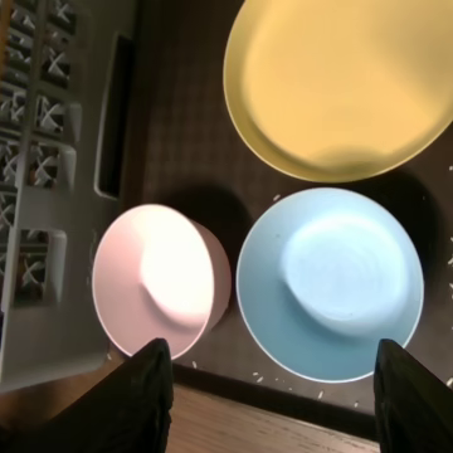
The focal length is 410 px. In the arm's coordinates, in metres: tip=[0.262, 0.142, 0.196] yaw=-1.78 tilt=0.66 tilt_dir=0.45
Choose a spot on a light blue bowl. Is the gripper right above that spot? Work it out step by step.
Light blue bowl: at (329, 277)
Going straight down, the gripper lands at: (397, 299)
Error right in the picture ≈ -0.048 m
Error up in the picture ≈ 0.013 m
Picture right, in the arm's axes = (cos(yaw), sin(yaw)) = (cos(-1.78), sin(-1.78)) = (-0.208, -0.978)
Picture up, in the arm's axes = (-sin(yaw), cos(yaw)) = (0.978, -0.208)
Move = error right × picture right + error up × picture up = -0.048 × (-0.208, -0.978) + 0.013 × (0.978, -0.208) = (0.023, 0.044) m
Goal = tip + move = (0.262, 0.142) + (0.023, 0.044) = (0.285, 0.186) m
Length of the move = √(0.023² + 0.044²) = 0.050 m
Lined up (within 0.02 m)? 0.050 ≥ 0.02, so no
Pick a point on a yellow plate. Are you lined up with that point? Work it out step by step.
Yellow plate: at (351, 71)
Going straight down, the gripper lands at: (397, 299)
Error right in the picture ≈ -0.030 m
Error up in the picture ≈ 0.163 m
Picture right, in the arm's axes = (cos(yaw), sin(yaw)) = (cos(-1.78), sin(-1.78)) = (-0.208, -0.978)
Picture up, in the arm's axes = (-sin(yaw), cos(yaw)) = (0.978, -0.208)
Move = error right × picture right + error up × picture up = -0.030 × (-0.208, -0.978) + 0.163 × (0.978, -0.208) = (0.166, -0.005) m
Goal = tip + move = (0.262, 0.142) + (0.166, -0.005) = (0.428, 0.137) m
Length of the move = √(0.166² + (-0.005)²) = 0.166 m
Lined up (within 0.02 m)? 0.166 ≥ 0.02, so no
